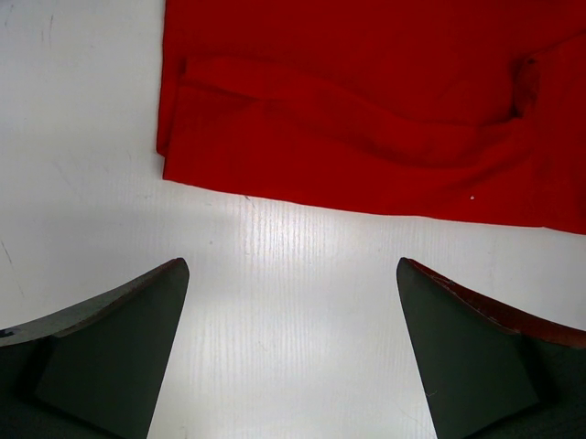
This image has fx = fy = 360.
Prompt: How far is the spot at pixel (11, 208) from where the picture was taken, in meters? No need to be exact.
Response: 0.26 m.

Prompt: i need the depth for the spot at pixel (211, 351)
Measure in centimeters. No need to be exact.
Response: 31 cm.

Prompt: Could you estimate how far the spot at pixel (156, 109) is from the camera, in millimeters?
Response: 291 mm.

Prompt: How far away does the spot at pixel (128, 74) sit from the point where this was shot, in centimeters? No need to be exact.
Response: 28 cm.

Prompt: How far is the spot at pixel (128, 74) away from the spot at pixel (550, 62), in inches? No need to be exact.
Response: 19 in.

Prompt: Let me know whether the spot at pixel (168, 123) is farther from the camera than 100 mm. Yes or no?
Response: Yes.

